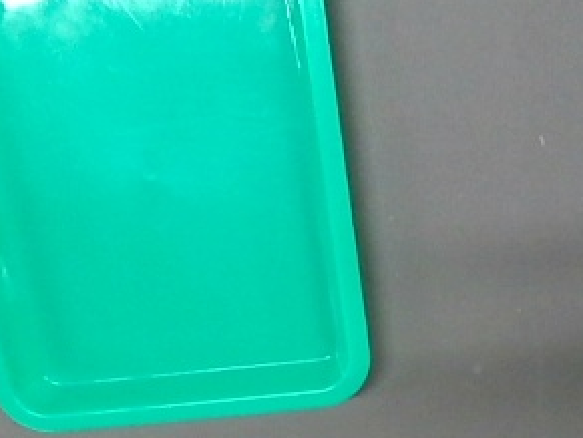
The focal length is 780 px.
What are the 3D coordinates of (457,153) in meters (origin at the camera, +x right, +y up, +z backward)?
(0.107, 0.042, -0.503)

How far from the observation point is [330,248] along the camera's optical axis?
508 mm

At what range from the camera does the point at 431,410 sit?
1.766 feet

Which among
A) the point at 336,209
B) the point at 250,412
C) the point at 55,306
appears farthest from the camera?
the point at 55,306

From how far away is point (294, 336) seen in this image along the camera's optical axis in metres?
0.540

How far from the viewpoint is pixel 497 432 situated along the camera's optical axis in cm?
53.4

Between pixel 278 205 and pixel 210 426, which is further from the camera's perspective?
pixel 210 426

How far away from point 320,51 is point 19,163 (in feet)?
0.719

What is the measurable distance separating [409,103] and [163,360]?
247 mm

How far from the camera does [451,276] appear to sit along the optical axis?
51.8 centimetres

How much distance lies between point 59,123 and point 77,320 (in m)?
0.136

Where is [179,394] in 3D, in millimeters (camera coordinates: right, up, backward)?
(-77, -123, -542)

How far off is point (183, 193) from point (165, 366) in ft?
0.411

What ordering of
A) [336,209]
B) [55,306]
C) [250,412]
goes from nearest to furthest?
[336,209] < [250,412] < [55,306]

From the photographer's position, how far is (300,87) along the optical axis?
0.508 metres

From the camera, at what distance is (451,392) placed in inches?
21.00

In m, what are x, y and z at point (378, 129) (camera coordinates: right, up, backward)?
(0.057, 0.056, -0.508)

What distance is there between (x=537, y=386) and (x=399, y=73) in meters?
0.233

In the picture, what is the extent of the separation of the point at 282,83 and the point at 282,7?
45mm

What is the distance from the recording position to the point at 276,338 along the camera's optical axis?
1.780 ft

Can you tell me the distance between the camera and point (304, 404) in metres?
0.520

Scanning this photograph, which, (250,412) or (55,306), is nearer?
(250,412)

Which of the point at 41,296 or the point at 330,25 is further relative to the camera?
the point at 41,296
